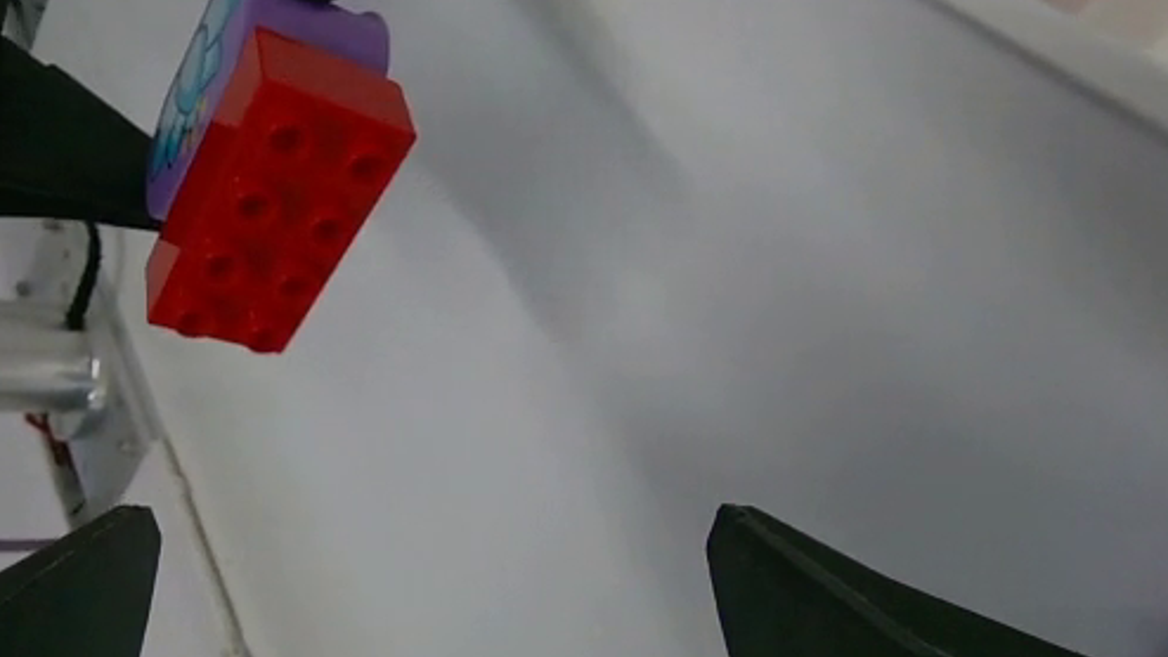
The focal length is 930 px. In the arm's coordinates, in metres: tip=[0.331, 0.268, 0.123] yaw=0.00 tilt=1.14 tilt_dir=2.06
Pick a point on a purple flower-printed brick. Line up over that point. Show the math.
Purple flower-printed brick: at (239, 3)
Where the gripper would land: (803, 499)
Error right in the picture ≈ -0.047 m
Error up in the picture ≈ 0.102 m
Picture right, in the arm's axes = (cos(yaw), sin(yaw)) = (cos(0.00), sin(0.00)) = (1.000, 0.000)
Picture up, in the arm's axes = (-sin(yaw), cos(yaw)) = (0.000, 1.000)
Move = error right * picture right + error up * picture up = -0.047 * (1.000, 0.000) + 0.102 * (0.000, 1.000) = (-0.047, 0.102) m
New position = tip + move = (0.331, 0.268) + (-0.047, 0.102) = (0.284, 0.370) m
Length of the move = sqrt((-0.047)^2 + 0.102^2) = 0.112 m
Lined up before moving (within 0.02 m)? 0.112 >= 0.02, so no
